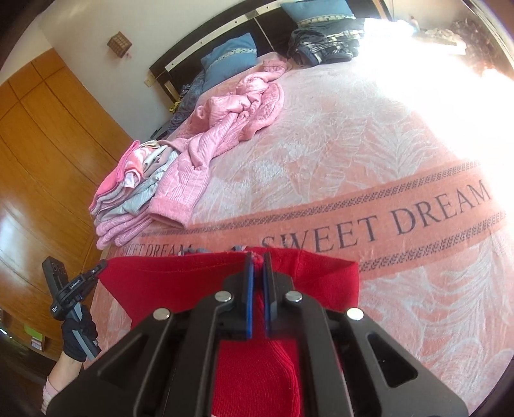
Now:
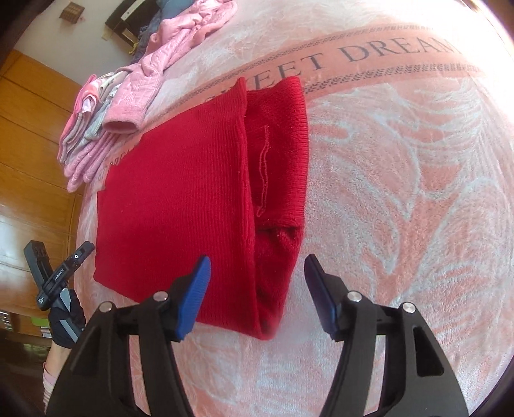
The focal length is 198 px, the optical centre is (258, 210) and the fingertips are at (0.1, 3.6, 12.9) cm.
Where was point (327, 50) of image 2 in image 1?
[381, 213]
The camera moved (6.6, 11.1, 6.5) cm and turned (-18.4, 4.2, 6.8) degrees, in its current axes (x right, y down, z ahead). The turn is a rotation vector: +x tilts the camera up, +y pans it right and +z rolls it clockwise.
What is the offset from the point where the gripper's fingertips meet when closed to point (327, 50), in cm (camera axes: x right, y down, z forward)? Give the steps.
Match in image 1: (381, 213)
Lens distortion: too large to triangulate
Estimated depth ≈ 17.9 cm
Right of the camera ≈ 8.9 cm
Down from the camera ≈ -20.5 cm
From the fingertips = (right, down, depth) - fingertips = (8.9, -20.5, 17.9) - (0.1, 3.6, 12.9) = (8.8, -24.1, 5.0) cm
Between the fingers? no
